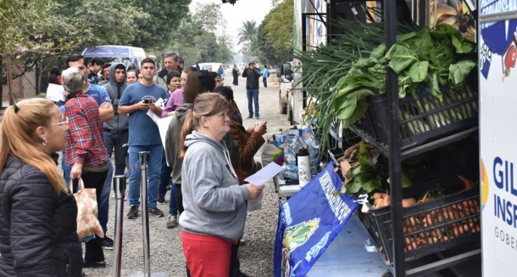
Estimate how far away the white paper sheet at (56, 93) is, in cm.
744.5
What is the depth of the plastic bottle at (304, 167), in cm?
490.6
